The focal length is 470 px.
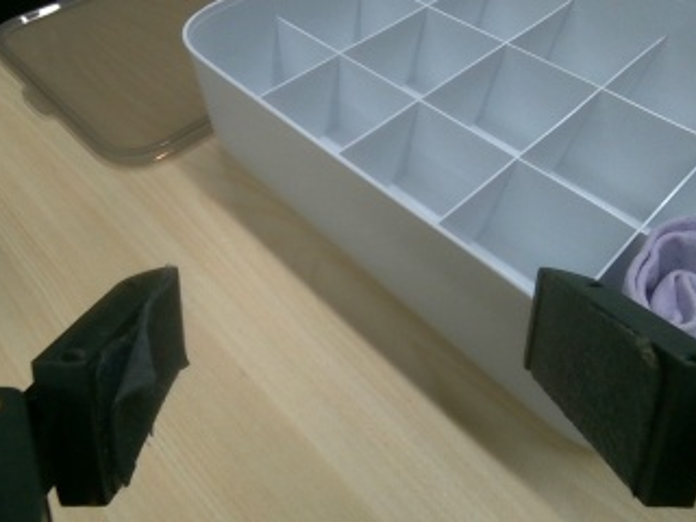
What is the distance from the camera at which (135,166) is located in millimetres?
298

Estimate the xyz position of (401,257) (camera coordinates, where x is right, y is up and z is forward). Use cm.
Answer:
(2.3, 0.1, 21.1)

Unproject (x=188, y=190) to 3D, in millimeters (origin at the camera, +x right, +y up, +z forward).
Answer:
(-100, 44, 287)

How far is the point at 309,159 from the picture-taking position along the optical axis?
0.709 feet

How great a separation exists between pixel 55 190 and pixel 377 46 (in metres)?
0.22

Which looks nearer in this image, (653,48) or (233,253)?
(233,253)

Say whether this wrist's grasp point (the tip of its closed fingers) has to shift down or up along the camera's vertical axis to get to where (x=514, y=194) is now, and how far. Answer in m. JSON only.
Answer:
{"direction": "up", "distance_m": 0.040}

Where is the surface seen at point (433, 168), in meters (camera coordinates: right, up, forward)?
(0.049, 0.053, 0.277)

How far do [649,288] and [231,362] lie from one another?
17.8cm

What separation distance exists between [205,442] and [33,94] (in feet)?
0.98

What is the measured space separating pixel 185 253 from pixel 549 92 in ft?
0.76

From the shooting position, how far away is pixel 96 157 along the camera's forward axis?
301 mm

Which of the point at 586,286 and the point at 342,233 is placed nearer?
the point at 586,286

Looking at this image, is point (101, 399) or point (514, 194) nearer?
point (101, 399)

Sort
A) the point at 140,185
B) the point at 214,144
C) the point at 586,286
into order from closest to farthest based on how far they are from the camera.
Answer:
1. the point at 586,286
2. the point at 140,185
3. the point at 214,144

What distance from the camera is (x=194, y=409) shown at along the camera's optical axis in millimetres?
212

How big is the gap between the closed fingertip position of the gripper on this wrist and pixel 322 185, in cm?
11.8

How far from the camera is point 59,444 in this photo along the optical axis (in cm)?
6.3

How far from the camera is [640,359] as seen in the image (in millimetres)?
73

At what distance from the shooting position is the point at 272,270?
10.07 inches

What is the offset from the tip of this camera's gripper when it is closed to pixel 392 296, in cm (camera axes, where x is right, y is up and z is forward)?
(2.3, -1.2, 13.7)

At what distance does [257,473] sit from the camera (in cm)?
19.9

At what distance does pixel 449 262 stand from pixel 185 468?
0.14 m

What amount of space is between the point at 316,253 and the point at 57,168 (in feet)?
0.60

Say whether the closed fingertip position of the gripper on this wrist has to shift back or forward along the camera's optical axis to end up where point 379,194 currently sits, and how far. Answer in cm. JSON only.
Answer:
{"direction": "forward", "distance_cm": 7.8}

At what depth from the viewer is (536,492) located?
0.20 m

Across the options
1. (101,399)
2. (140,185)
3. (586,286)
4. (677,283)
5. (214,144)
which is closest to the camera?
(101,399)
